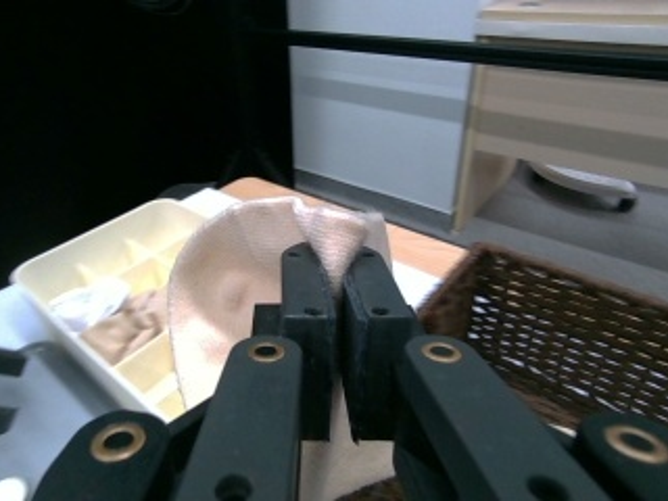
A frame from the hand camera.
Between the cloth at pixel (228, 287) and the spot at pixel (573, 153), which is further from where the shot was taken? The spot at pixel (573, 153) is more distant.
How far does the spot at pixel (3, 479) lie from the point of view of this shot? Roughly 32.8 cm.
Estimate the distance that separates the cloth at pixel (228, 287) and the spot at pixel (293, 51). Roughly 177.2 cm in a straight line.
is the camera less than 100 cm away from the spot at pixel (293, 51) No.
